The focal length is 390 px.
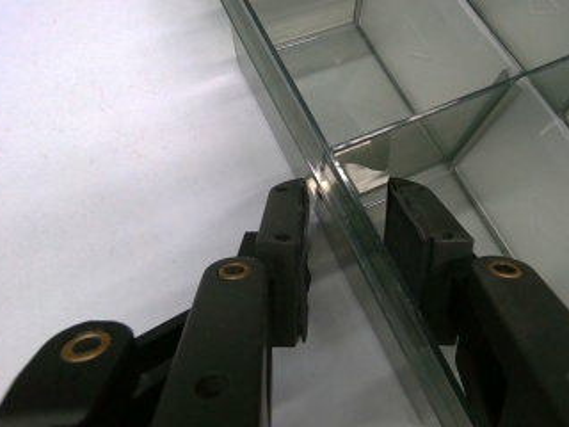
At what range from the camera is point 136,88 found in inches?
5.17

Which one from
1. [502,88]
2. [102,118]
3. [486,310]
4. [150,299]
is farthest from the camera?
[102,118]

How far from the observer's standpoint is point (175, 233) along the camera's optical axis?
11.3 centimetres

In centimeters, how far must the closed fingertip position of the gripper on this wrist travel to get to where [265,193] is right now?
2.8

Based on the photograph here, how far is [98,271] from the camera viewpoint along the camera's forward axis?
0.11 m

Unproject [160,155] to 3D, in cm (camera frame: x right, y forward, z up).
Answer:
(-3.7, 12.2, 1.8)

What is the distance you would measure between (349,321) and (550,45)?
0.11 metres

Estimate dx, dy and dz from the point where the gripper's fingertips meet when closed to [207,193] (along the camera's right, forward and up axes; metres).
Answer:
(-0.044, 0.008, 0.008)

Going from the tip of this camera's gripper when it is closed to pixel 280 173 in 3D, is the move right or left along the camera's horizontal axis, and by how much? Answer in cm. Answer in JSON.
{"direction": "left", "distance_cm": 2.2}

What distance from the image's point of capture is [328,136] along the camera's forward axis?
0.12m

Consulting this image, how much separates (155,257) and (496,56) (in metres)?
0.10

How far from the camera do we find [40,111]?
0.420 feet

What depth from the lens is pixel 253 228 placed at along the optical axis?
11.4cm

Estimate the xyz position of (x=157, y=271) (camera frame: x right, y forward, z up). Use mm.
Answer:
(-34, 109, -16)

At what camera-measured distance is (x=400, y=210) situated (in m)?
0.08

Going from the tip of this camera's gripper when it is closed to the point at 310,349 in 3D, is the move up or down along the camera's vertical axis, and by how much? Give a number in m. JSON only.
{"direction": "down", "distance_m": 0.034}

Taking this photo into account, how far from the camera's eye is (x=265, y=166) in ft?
0.40

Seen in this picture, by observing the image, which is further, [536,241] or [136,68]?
[136,68]

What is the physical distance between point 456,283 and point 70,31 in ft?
0.48

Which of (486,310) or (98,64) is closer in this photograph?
(486,310)

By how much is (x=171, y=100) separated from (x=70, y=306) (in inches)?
2.69

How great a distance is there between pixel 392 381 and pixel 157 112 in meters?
0.11

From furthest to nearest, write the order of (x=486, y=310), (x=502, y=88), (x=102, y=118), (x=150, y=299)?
(x=102, y=118)
(x=150, y=299)
(x=502, y=88)
(x=486, y=310)

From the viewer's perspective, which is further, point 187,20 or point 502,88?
point 187,20

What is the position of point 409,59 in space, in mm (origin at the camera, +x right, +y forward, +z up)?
(40, 121, 50)

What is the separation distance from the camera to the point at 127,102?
5.09 inches

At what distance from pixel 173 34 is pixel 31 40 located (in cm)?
4.6
